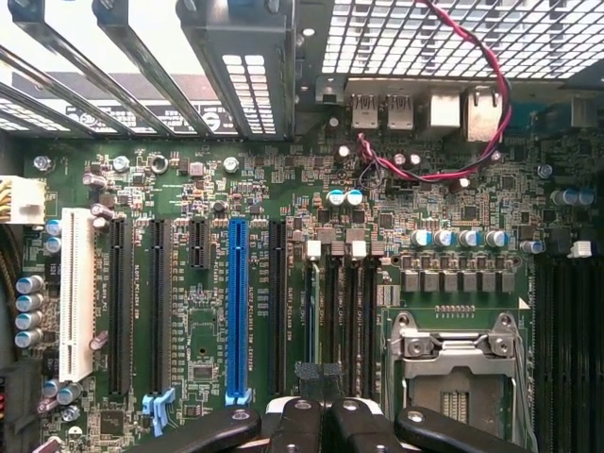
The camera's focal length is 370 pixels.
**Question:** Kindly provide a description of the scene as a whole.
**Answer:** A green circuit board densely covered with electronic components and long connectors lies inside a computer case. Metal brackets and a perforated panel are visible along the top, and a twisted cable curves across the upper right. The dark jaws of a gripper extend into view from the bottom.

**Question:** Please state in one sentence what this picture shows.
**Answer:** The picture shows a green computer motherboard inside a metal case, viewed from above, with a dark gripper reaching in from the bottom edge.

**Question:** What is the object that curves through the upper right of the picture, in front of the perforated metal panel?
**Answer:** A twisted red and black cable

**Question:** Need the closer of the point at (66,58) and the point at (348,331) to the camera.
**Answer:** point at (66,58)

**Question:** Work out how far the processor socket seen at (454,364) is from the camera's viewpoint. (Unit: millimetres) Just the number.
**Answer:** 193

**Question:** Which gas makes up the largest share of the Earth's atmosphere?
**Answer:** Nitrogen

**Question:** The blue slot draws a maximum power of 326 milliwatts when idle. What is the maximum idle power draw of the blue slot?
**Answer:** 326 milliwatts

